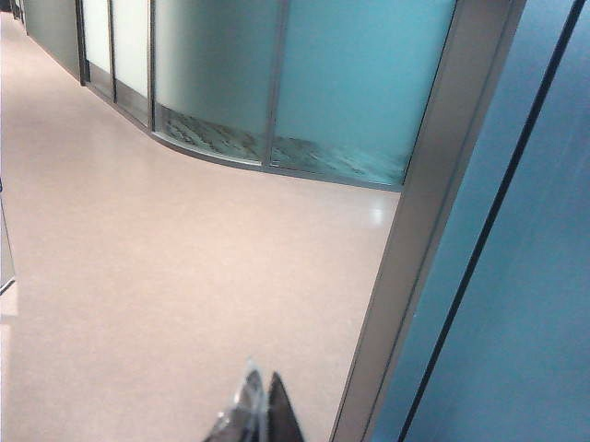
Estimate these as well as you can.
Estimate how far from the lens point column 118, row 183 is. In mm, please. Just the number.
2175
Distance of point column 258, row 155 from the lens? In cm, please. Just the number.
266.5
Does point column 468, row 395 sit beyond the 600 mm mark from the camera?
nope
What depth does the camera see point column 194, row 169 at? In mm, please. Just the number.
2495
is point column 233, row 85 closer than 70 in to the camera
nope
